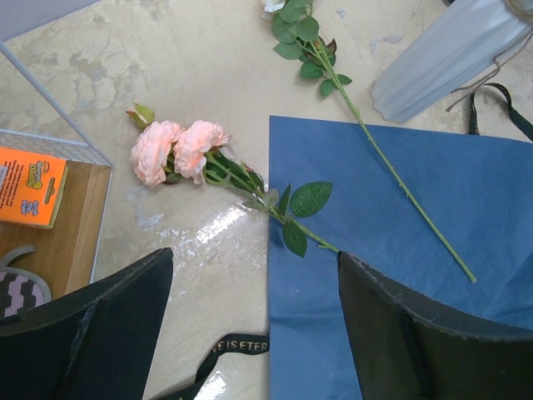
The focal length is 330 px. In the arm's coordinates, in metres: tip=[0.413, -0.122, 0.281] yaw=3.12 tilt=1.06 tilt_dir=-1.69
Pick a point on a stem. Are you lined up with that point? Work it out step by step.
Stem: at (317, 46)
Where the gripper would land, going straight down: (225, 267)
Error right in the picture ~ 0.121 m
Error up in the picture ~ 0.311 m
Picture right, in the arm's axes = (cos(yaw), sin(yaw)) = (cos(3.12), sin(3.12)) = (-1.000, 0.022)
Picture up, in the arm's axes = (-sin(yaw), cos(yaw)) = (-0.022, -1.000)
Move = error right * picture right + error up * picture up = 0.121 * (-1.000, 0.022) + 0.311 * (-0.022, -1.000) = (-0.128, -0.308) m
New position = tip + move = (0.413, -0.122) + (-0.128, -0.308) = (0.285, -0.430) m
Distance to move = sqrt((-0.128)**2 + (-0.308)**2) = 0.334 m
Lined up (within 0.02 m)? 0.334 >= 0.02, so no
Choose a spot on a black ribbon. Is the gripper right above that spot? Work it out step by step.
Black ribbon: at (243, 343)
Where the gripper would land, going straight down: (225, 267)
Error right in the picture ~ 0.024 m
Error up in the picture ~ -0.090 m
Picture right, in the arm's axes = (cos(yaw), sin(yaw)) = (cos(3.12), sin(3.12)) = (-1.000, 0.022)
Picture up, in the arm's axes = (-sin(yaw), cos(yaw)) = (-0.022, -1.000)
Move = error right * picture right + error up * picture up = 0.024 * (-1.000, 0.022) + (-0.090) * (-0.022, -1.000) = (-0.022, 0.091) m
New position = tip + move = (0.413, -0.122) + (-0.022, 0.091) = (0.391, -0.031) m
Distance to move = sqrt((-0.022)**2 + 0.091**2) = 0.094 m
Lined up (within 0.02 m)? 0.094 >= 0.02, so no
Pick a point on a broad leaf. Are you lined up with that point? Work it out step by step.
Broad leaf: at (310, 197)
Where the gripper would land, going straight down: (225, 267)
Error right in the picture ~ 0.084 m
Error up in the picture ~ 0.073 m
Picture right, in the arm's axes = (cos(yaw), sin(yaw)) = (cos(3.12), sin(3.12)) = (-1.000, 0.022)
Picture up, in the arm's axes = (-sin(yaw), cos(yaw)) = (-0.022, -1.000)
Move = error right * picture right + error up * picture up = 0.084 * (-1.000, 0.022) + 0.073 * (-0.022, -1.000) = (-0.086, -0.071) m
New position = tip + move = (0.413, -0.122) + (-0.086, -0.071) = (0.327, -0.193) m
Distance to move = sqrt((-0.086)**2 + (-0.071)**2) = 0.112 m
Lined up (within 0.02 m)? 0.112 >= 0.02, so no
